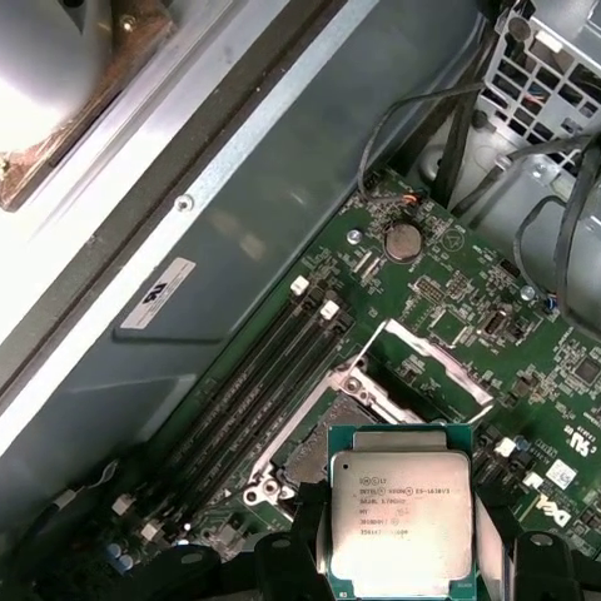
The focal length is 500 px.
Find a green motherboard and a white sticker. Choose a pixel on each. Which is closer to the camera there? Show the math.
Green motherboard: pixel (428, 313), depth: about 27.4 cm
White sticker: pixel (175, 274), depth: about 16.9 cm
Compare the depths: 16.9 < 27.4
Closer: white sticker
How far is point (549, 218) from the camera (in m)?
0.289
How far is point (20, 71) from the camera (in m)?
0.273
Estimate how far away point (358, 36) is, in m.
0.162
